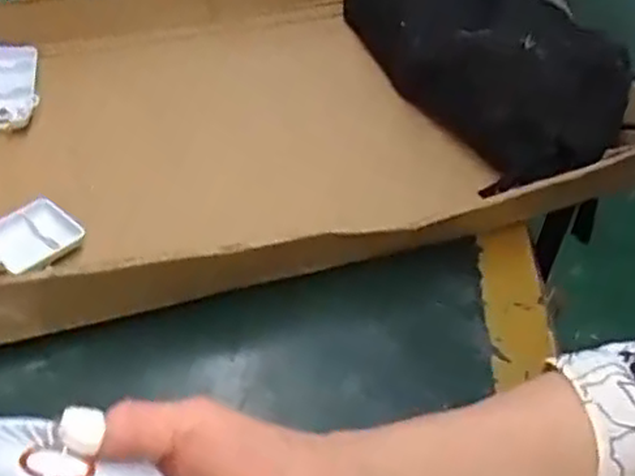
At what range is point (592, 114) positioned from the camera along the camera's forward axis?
0.56 meters

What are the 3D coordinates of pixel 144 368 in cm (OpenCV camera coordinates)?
(-10.0, 7.5, 42.5)

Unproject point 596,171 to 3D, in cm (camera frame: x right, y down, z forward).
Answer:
(19.3, -4.6, 51.8)

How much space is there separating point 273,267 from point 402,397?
10.7cm

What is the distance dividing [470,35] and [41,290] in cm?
37.1

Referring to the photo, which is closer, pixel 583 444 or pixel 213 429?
pixel 213 429

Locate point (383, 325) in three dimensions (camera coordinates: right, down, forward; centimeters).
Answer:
(4.1, 5.4, 46.1)

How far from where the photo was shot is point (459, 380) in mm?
441

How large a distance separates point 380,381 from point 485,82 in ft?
0.84

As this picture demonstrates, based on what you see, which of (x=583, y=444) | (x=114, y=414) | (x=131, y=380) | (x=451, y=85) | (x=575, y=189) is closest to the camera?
(x=114, y=414)

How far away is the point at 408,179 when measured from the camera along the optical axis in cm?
61.7

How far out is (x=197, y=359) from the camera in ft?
1.41

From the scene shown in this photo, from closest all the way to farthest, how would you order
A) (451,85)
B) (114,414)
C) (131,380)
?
(114,414)
(131,380)
(451,85)

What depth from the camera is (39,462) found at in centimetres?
26.4

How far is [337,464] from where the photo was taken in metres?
0.29

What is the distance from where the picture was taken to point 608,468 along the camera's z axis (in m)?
0.32

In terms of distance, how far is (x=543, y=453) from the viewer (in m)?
0.32

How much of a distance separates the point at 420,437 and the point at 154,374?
0.18 meters

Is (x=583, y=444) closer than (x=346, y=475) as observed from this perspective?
No

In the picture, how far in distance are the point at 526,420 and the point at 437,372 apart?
0.381ft

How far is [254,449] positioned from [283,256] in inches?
6.82

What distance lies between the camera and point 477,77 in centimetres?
56.5

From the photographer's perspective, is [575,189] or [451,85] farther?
[451,85]
